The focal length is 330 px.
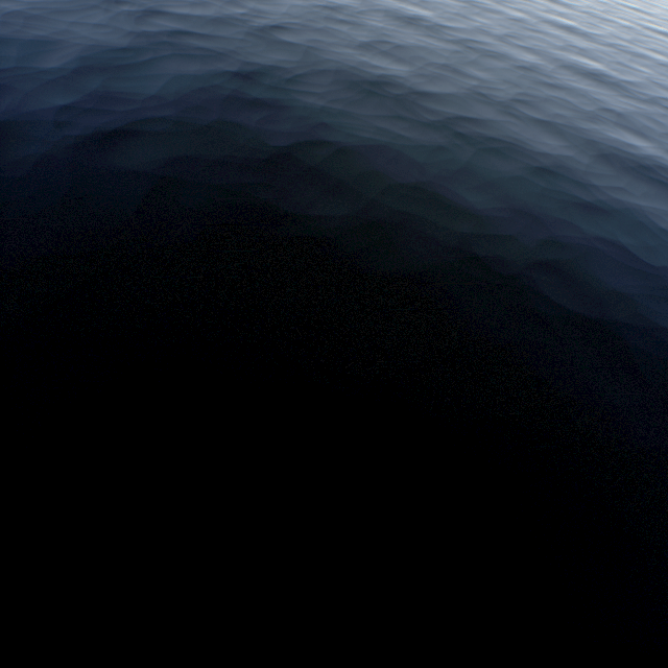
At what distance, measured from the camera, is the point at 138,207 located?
1291 centimetres

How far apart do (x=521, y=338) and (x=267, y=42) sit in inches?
1095

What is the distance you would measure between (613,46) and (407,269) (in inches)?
2307

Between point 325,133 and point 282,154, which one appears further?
point 325,133

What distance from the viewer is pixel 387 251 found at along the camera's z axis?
13844 mm

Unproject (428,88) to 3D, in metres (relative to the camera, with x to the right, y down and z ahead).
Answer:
(7.04, -18.32, 24.89)

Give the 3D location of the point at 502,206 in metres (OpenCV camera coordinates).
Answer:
(8.77, -6.65, 17.38)

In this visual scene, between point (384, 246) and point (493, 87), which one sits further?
point (493, 87)

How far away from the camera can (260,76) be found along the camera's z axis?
2123 cm

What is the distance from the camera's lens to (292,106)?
19672 millimetres

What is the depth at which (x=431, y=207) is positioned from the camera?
16203mm

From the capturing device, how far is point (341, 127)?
19.2 m

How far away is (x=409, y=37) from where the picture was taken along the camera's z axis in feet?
104

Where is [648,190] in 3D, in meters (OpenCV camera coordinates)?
(20.14, -9.18, 21.38)

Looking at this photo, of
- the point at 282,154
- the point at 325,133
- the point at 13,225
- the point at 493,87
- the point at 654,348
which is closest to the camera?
the point at 13,225

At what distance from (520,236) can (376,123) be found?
11.1m

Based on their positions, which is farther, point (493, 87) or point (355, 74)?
point (493, 87)

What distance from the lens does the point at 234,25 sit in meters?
25.6

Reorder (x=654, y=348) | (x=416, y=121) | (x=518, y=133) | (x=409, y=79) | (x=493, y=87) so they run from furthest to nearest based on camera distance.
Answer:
(x=493, y=87) → (x=409, y=79) → (x=518, y=133) → (x=416, y=121) → (x=654, y=348)

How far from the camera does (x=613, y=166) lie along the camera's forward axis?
74.0 feet

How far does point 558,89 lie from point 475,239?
26966 millimetres

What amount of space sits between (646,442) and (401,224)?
1174cm

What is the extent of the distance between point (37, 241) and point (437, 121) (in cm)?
2264
